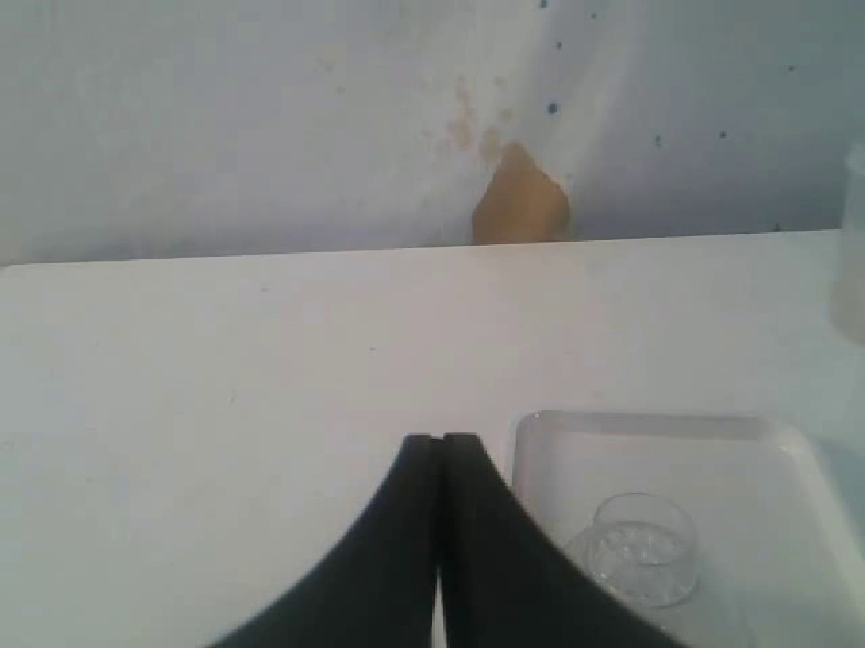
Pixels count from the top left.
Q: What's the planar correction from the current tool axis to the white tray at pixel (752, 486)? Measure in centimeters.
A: Shift 17.7 centimeters to the right and 15.9 centimeters down.
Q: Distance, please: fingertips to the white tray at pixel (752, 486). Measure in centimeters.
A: Something like 31.8 centimeters.
